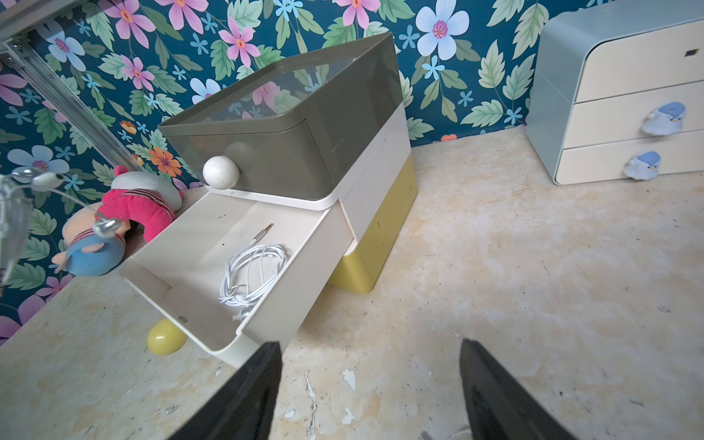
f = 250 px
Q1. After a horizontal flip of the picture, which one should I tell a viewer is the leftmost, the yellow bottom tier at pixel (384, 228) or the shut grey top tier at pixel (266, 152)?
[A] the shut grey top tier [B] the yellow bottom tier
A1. B

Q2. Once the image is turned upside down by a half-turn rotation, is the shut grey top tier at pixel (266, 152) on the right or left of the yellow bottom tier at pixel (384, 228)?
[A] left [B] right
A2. B

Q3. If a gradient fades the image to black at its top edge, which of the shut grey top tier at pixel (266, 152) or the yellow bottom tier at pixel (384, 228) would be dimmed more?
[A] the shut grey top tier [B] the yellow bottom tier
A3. A

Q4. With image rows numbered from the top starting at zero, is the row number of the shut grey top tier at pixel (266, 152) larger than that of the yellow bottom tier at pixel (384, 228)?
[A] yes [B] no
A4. B

